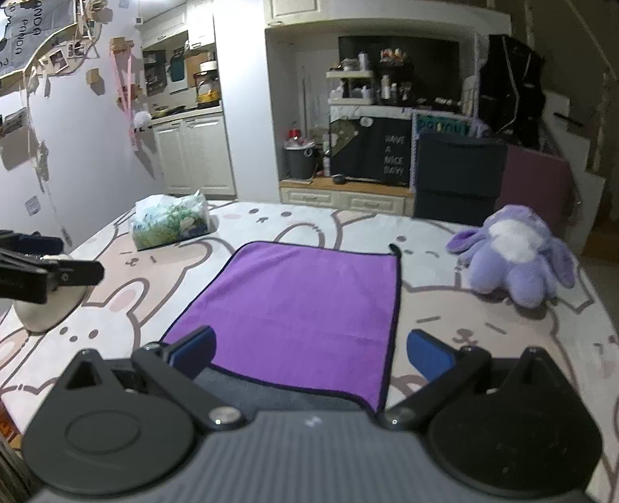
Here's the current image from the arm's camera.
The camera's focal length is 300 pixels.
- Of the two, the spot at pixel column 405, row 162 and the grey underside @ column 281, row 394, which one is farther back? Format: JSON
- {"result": "spot at pixel column 405, row 162"}
